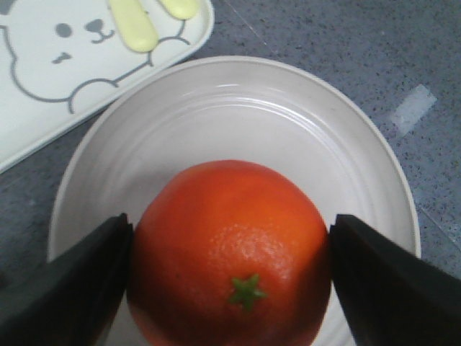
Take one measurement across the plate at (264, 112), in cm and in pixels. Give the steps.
True size ≈ 18.2 cm
Edges: (72, 158), (394, 155)
Apparent size = √((394 − 72)² + (158 − 155)²) = 322 px
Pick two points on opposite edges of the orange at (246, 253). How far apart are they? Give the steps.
True size ≈ 5.8 cm
Edges: (132, 253), (328, 253)
Apparent size = 328 − 132 = 196 px
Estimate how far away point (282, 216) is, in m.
0.10
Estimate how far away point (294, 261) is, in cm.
9.5
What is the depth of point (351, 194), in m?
0.23
